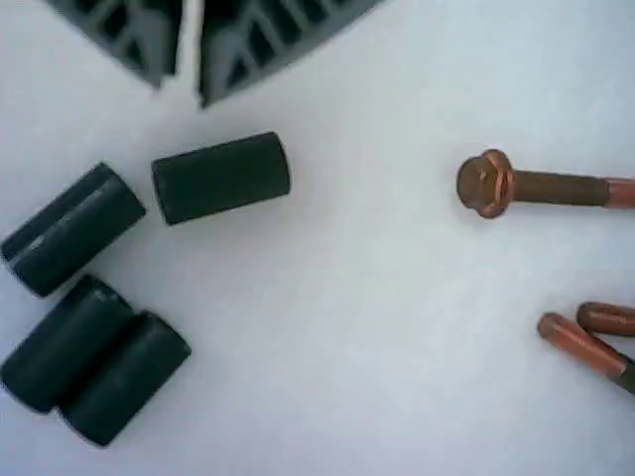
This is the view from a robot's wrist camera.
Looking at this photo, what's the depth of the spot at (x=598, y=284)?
around 22.5 cm

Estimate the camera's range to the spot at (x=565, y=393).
around 22.1 cm

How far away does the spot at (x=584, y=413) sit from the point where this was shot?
around 22.0 cm

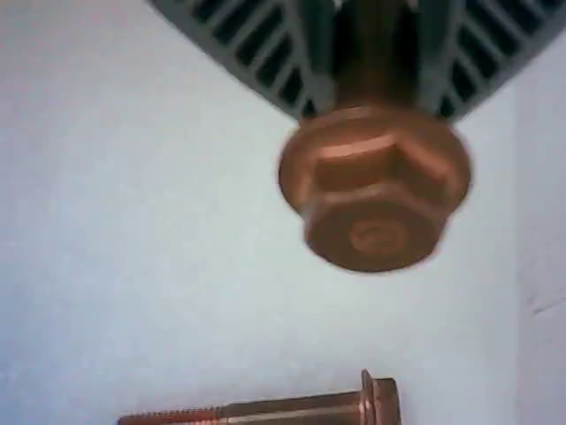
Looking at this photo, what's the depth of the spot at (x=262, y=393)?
around 24.8 cm

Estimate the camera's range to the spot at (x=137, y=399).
around 25.5 cm

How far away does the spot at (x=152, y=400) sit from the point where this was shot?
around 25.4 cm

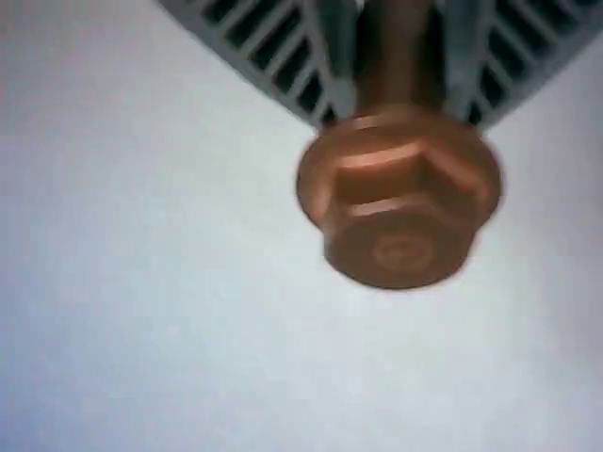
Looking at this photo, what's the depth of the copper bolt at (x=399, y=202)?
around 6.1 cm

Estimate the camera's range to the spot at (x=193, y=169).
around 16.6 cm

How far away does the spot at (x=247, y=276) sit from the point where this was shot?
around 19.2 cm

